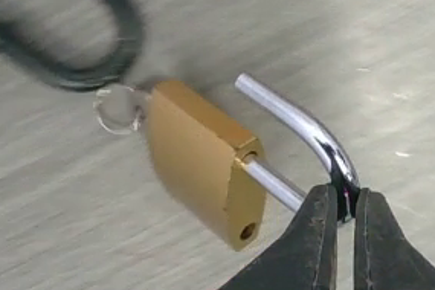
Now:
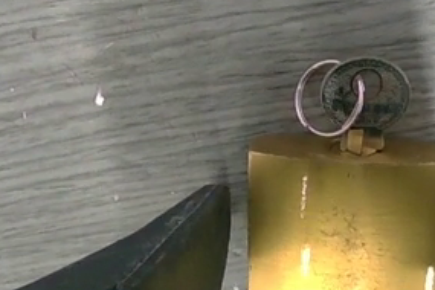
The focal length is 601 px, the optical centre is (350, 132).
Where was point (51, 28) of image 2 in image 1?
out of view
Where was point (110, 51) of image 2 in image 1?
out of view
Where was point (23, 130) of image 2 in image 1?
out of view
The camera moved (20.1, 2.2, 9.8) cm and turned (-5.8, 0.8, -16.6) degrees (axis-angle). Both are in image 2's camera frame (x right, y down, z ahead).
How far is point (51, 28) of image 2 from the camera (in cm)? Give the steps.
In image 1: out of view, so can't triangulate
Estimated depth ≈ 13.6 cm
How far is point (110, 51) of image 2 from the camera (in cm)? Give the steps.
In image 1: out of view, so can't triangulate
Estimated depth ≈ 13.8 cm
